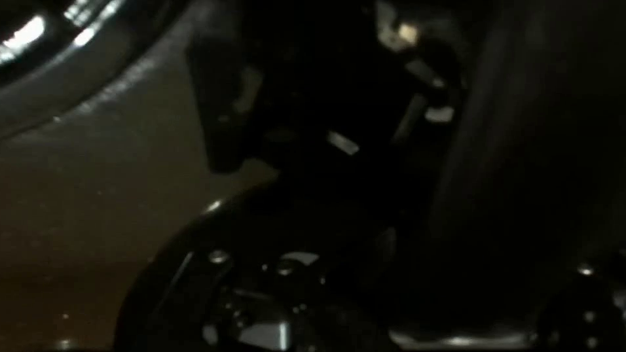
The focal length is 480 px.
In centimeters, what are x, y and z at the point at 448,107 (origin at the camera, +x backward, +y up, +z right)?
(-14.9, 2.1, 4.2)

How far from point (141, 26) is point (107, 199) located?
6.0 centimetres

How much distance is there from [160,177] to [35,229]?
0.152ft

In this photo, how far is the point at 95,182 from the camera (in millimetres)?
151

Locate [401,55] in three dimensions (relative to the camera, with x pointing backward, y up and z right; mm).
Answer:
(-138, 34, 25)

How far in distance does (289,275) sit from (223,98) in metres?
0.056

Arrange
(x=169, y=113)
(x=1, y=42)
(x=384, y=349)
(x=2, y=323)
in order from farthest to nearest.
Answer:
(x=2, y=323) > (x=169, y=113) > (x=1, y=42) > (x=384, y=349)

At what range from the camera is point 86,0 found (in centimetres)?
11.5

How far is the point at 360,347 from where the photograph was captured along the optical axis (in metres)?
0.090

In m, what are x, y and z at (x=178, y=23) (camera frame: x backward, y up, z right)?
(-0.126, 0.039, -0.035)

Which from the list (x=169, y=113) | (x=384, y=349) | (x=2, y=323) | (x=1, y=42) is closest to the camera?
(x=384, y=349)

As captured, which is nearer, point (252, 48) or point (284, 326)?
point (284, 326)

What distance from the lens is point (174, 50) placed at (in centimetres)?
13.0

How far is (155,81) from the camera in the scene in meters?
0.134

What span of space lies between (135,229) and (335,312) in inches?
3.58

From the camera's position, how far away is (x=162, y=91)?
136 millimetres

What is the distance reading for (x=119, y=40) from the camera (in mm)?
122

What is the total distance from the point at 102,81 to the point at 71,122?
19mm

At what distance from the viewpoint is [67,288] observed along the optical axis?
17.5cm

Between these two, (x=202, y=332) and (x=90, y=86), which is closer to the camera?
(x=202, y=332)

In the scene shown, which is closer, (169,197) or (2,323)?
(169,197)

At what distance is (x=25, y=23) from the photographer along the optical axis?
119 millimetres
